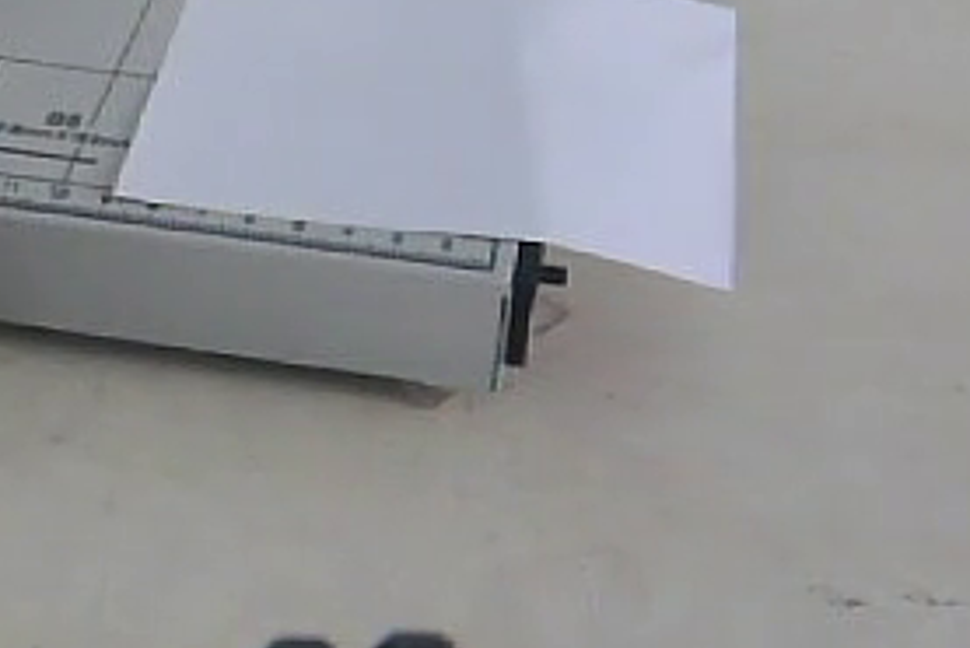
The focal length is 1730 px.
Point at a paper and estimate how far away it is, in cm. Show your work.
Location: (351, 82)
Edge pixels: (165, 53), (733, 138)
Apparent span = sqrt((733 - 165)^2 + (138 - 53)^2) = 574 px
True span: about 13.0 cm
Depth = focal length * true span / apparent span = 1730 * 13.0 / 574 = 39.2 cm
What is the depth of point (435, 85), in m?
0.384
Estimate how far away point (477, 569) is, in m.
0.334
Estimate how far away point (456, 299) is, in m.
0.343
